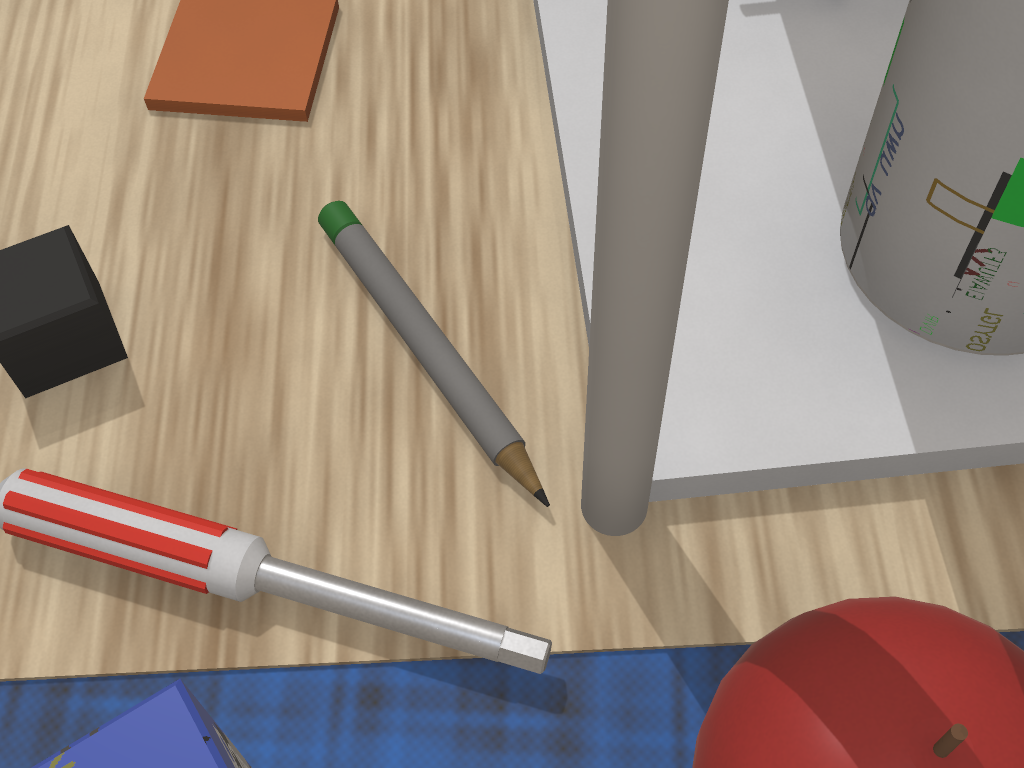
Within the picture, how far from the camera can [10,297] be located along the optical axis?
292 millimetres

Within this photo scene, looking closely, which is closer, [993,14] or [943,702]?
[943,702]

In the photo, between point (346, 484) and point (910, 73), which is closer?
point (910, 73)

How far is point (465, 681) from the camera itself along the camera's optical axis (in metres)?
0.27

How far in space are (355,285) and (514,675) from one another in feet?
0.37

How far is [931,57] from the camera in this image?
0.24 metres

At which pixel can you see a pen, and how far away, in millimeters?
[431, 346], 303 millimeters

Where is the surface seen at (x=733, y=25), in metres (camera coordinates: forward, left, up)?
(0.355, -0.064, 0.103)

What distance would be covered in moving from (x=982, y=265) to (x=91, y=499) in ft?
0.66

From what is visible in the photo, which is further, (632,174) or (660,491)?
(660,491)

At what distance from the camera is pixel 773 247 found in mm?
313

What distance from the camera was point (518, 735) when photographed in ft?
0.86

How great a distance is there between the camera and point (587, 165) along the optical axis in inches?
12.95

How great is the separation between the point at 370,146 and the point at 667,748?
184 mm

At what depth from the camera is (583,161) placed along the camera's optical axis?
0.33 m

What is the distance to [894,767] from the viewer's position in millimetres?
194

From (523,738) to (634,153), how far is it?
140 millimetres

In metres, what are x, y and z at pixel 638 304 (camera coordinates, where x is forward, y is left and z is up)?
(0.206, -0.021, 0.013)
